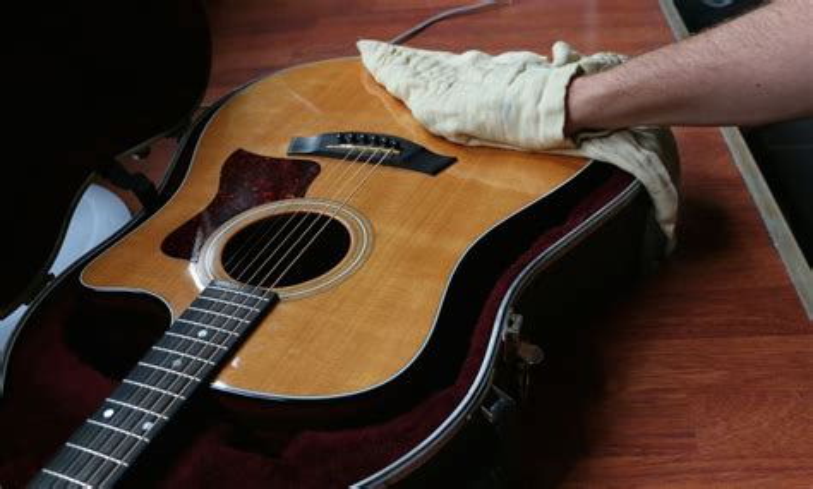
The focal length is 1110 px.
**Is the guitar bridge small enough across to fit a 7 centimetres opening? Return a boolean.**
true

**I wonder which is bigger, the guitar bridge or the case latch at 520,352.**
the guitar bridge

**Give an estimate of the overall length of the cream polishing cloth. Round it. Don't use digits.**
thirty-three centimetres

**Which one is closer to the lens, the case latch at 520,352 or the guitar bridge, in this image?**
the case latch

